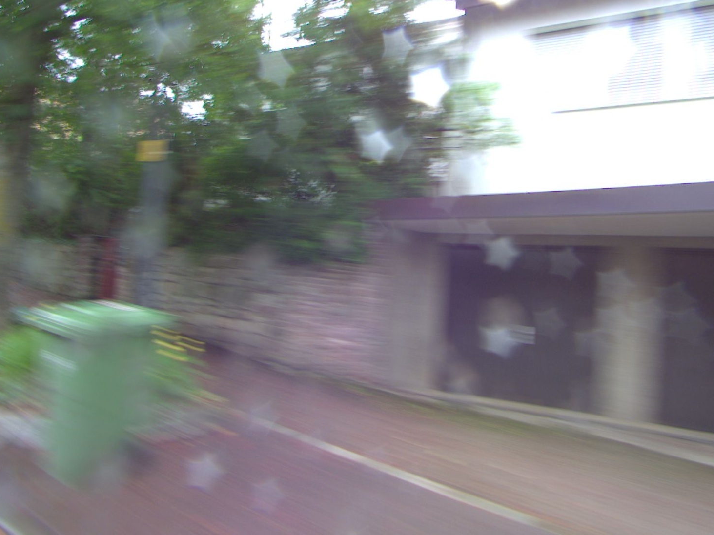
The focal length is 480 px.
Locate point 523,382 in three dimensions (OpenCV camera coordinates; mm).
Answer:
(2491, 1643, 7066)

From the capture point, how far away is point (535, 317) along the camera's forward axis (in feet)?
23.3

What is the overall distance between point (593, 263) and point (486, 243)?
1.59 meters

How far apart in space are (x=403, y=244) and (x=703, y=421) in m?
4.71

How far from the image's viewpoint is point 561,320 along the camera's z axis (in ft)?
22.8

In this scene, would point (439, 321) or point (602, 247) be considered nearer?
point (602, 247)

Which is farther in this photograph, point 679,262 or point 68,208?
point 68,208

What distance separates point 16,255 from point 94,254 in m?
5.45

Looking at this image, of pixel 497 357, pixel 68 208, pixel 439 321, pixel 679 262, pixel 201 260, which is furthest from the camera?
pixel 68 208

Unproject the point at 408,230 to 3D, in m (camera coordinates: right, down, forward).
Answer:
(0.85, -0.57, 7.88)

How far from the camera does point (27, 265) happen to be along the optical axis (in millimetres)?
13840

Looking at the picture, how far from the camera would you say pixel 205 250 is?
847 centimetres

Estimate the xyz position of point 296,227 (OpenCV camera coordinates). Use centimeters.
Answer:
(-88, -56, 716)

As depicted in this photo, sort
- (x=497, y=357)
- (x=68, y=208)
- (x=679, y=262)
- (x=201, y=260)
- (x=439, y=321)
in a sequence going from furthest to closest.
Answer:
(x=68, y=208)
(x=201, y=260)
(x=439, y=321)
(x=497, y=357)
(x=679, y=262)

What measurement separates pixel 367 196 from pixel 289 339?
2395 mm

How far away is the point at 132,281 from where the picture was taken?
959 cm

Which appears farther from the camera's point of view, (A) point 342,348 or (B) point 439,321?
(B) point 439,321

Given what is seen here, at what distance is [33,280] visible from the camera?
43.6ft

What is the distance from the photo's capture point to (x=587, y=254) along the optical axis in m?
6.86

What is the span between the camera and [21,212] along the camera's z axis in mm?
5789

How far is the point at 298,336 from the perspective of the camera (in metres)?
7.00

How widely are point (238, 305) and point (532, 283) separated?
15.1ft

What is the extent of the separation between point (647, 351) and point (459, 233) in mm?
3128
